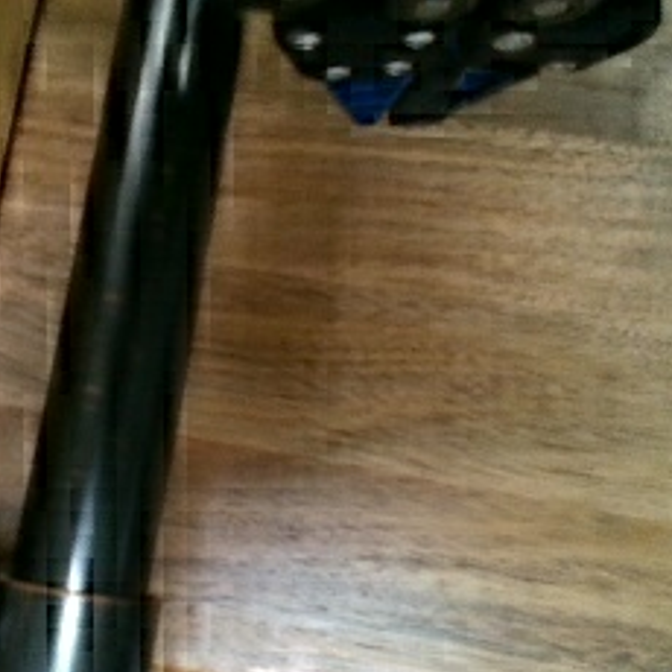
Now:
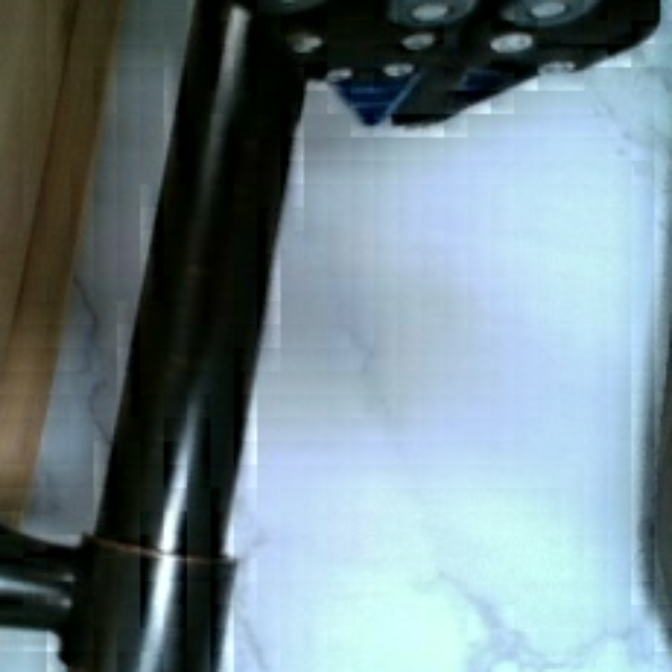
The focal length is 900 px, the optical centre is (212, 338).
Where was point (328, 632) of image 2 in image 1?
out of view
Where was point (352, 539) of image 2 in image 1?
out of view
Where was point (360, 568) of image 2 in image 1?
out of view
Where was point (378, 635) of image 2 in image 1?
out of view
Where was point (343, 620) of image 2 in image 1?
out of view
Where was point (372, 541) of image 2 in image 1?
out of view
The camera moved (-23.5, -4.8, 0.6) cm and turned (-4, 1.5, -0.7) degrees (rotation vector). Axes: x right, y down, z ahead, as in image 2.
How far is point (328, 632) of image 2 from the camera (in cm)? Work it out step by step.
In image 1: out of view, so can't triangulate
Estimated depth: about 23.3 cm
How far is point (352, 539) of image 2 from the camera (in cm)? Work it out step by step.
In image 1: out of view, so can't triangulate
Estimated depth: about 23.7 cm
